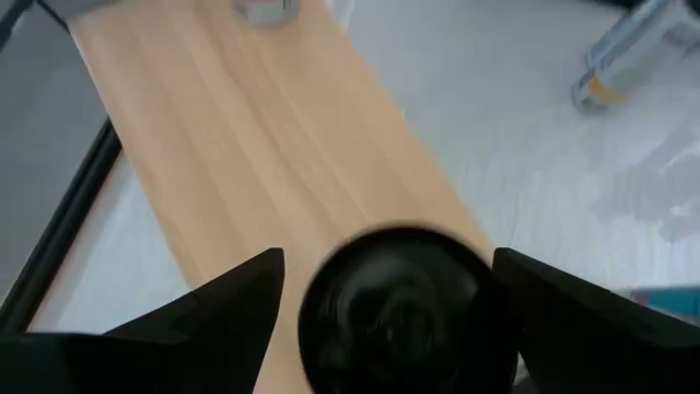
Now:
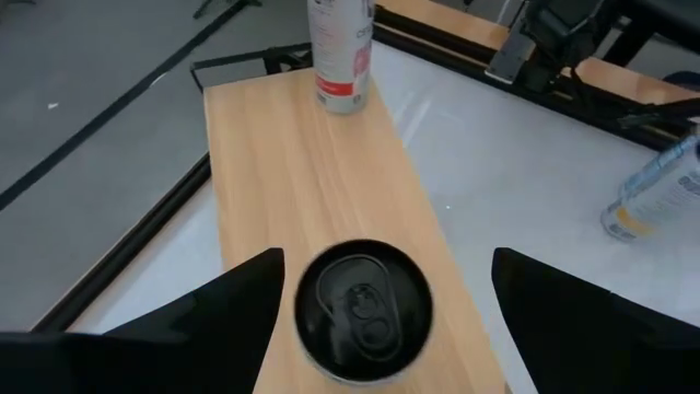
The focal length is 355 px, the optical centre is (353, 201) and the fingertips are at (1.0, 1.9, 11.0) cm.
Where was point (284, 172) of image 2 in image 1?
[219, 122]
